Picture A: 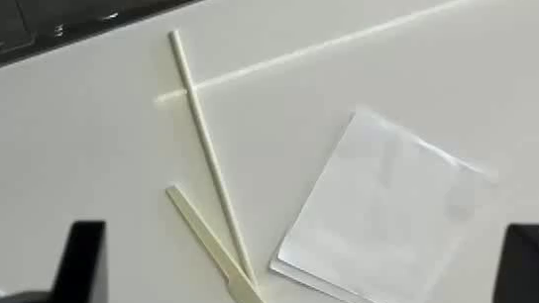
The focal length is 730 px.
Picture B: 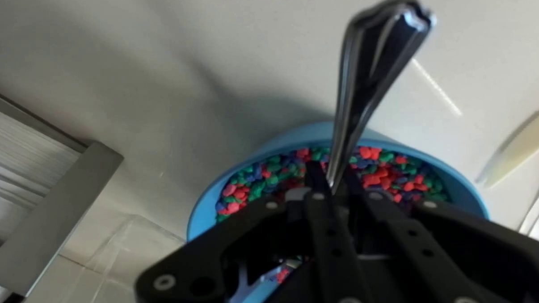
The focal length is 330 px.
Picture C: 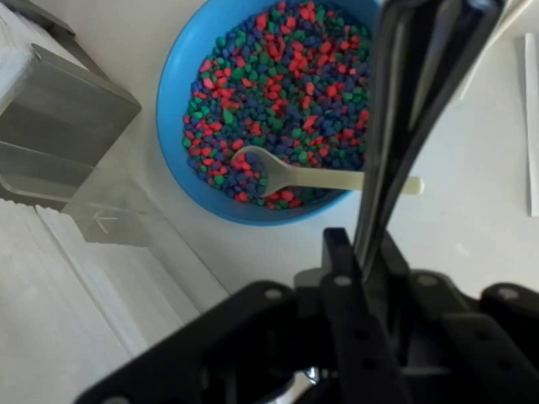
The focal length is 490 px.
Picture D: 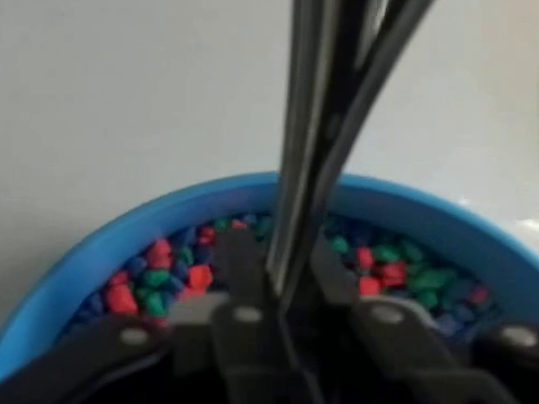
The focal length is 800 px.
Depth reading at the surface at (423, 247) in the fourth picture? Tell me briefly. Close to 22 cm.
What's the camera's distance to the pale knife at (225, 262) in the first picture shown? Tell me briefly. Close to 53 cm.
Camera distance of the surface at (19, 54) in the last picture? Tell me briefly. Depth: 25 cm.
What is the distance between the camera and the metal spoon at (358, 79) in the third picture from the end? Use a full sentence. The camera is 11 cm from the metal spoon at (358, 79) in the third picture from the end.
